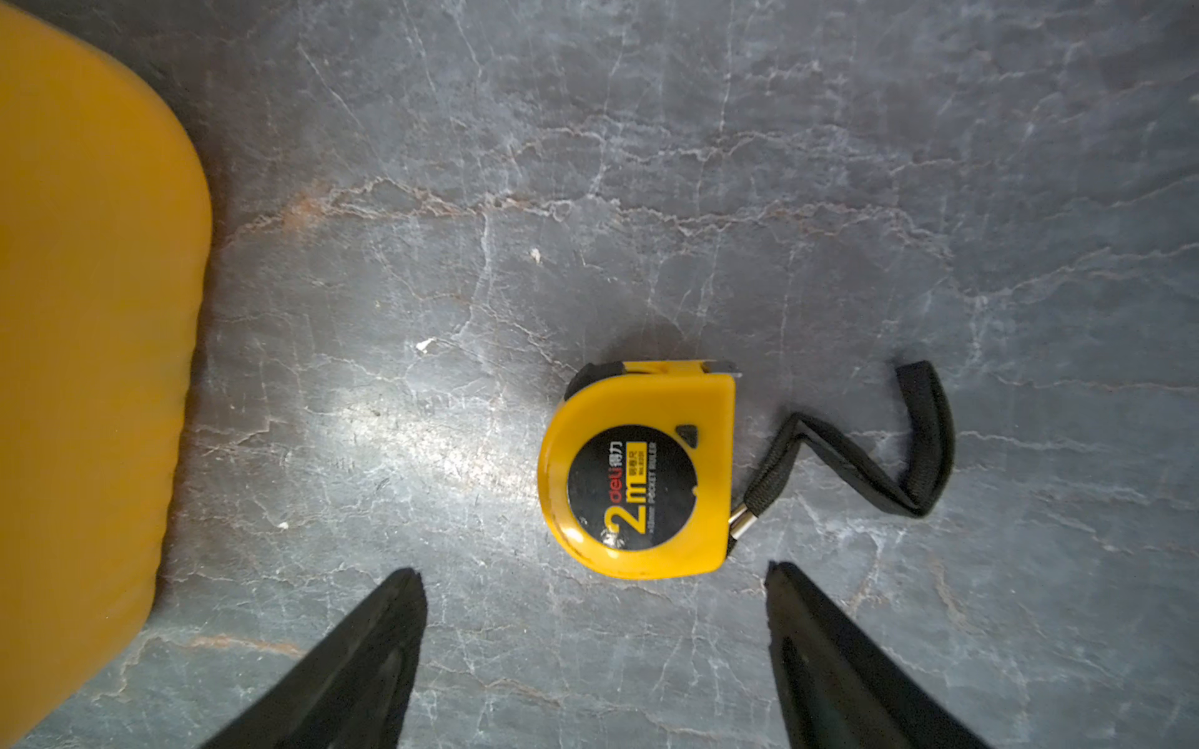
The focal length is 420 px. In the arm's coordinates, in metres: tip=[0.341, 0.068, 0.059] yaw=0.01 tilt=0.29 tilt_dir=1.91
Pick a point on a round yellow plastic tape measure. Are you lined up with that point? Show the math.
Round yellow plastic tape measure: pixel (634, 466)
Going straight down, the gripper lands at: (602, 538)
Gap right in the picture ≈ 0.008 m
Gap up in the picture ≈ 0.021 m
Picture right, in the arm's axes = (cos(yaw), sin(yaw)) = (cos(0.01), sin(0.01)) = (1.000, 0.010)
Picture up, in the arm's axes = (-sin(yaw), cos(yaw)) = (-0.010, 1.000)
Move = gap right × picture right + gap up × picture up = 0.008 × (1.000, 0.010) + 0.021 × (-0.010, 1.000) = (0.008, 0.021) m
Target = tip + move = (0.341, 0.068) + (0.008, 0.021) = (0.349, 0.089) m
Distance to move = √(0.008² + 0.021²) = 0.022 m
Lined up (within 0.02 m)? 0.022 ≥ 0.02, so no
